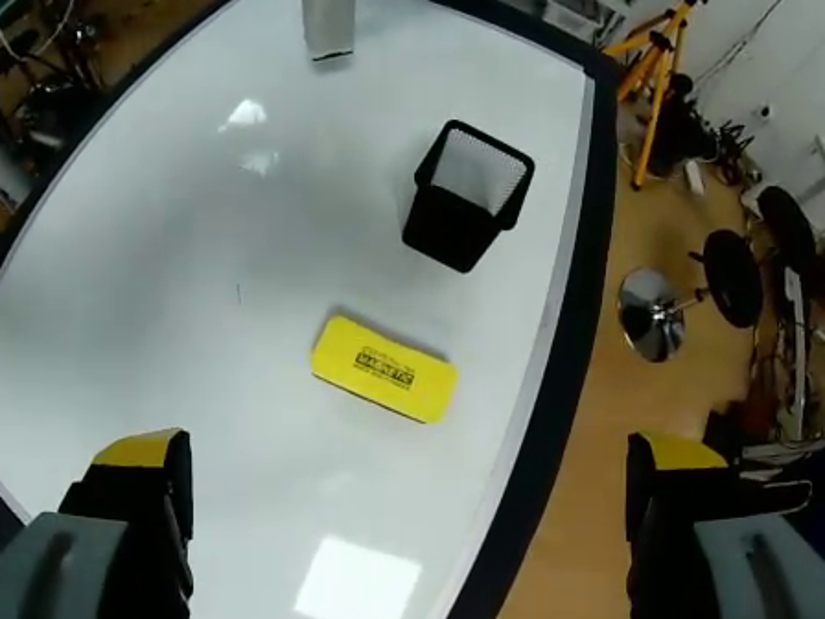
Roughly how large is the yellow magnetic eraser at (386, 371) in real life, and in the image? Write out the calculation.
True size ≈ 10.9 cm
Opposite edges: (317, 341), (448, 399)
Apparent size = √((448 − 317)² + (399 − 341)²) = 143 px
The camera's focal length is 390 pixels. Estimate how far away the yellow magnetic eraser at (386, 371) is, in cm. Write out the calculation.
Depth = focal length × true size / apparent size = 390 × 10.9 / 143 = 29.7 cm
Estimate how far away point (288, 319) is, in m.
0.314
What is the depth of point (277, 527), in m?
0.247
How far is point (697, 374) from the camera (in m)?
1.248
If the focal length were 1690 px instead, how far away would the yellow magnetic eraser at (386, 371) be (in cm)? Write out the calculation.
Depth = focal length × true size / apparent size = 1690 × 10.9 / 143 = 128.8 cm
